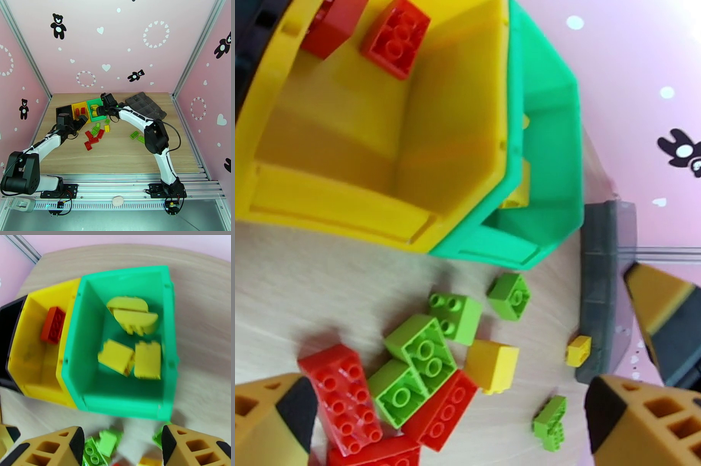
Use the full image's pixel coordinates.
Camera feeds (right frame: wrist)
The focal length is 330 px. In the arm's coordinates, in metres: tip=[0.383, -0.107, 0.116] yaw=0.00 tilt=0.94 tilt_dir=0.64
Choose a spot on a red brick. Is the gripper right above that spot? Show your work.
Red brick: at (342, 387)
Going straight down, the gripper lands at: (309, 329)
Offset right in the picture: about 0.008 m
Offset up in the picture: about -0.030 m
Picture right, in the arm's axes = (cos(yaw), sin(yaw)) = (cos(0.00), sin(0.00)) = (1.000, 0.000)
Picture up, in the arm's axes = (-sin(yaw), cos(yaw)) = (0.000, 1.000)
Move = offset right * picture right + offset up * picture up = 0.008 * (1.000, 0.000) + (-0.030) * (0.000, 1.000) = (0.008, -0.030) m
Goal = tip + move = (0.383, -0.107) + (0.008, -0.030) = (0.391, -0.137) m
Length of the move = sqrt(0.008^2 + (-0.030)^2) = 0.031 m
Lined up (within 0.02 m)? 0.031 >= 0.02, so no
